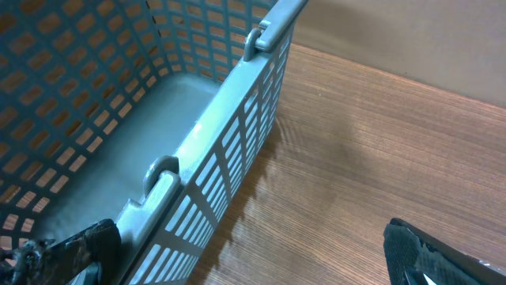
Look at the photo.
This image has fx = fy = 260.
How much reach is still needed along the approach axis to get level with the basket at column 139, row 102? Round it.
Still 37cm.
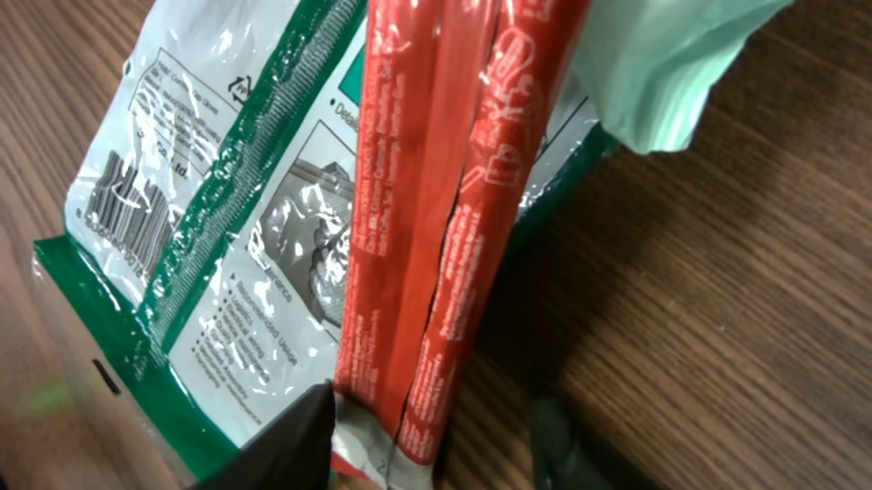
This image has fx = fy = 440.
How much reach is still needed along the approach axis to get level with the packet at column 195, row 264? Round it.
Still 4cm.
